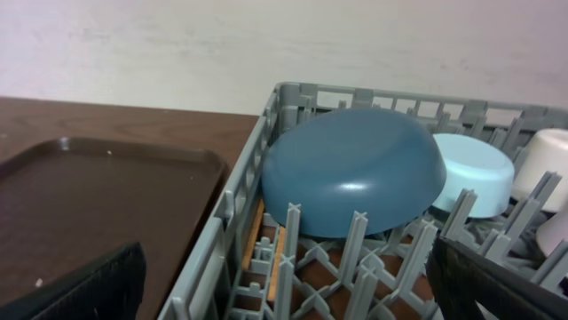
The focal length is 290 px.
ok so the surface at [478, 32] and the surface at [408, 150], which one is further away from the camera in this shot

the surface at [478, 32]

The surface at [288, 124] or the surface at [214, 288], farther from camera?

the surface at [288, 124]

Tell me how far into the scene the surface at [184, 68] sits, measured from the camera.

around 0.574 metres

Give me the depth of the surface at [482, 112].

around 0.478 metres

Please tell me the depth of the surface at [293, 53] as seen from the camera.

around 0.552 metres

